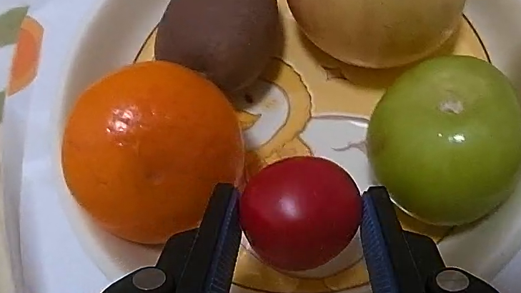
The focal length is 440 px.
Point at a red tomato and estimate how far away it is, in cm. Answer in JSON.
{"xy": [299, 210], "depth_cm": 10.4}
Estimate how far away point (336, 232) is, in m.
0.107
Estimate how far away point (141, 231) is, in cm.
12.7
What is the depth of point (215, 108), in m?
0.136
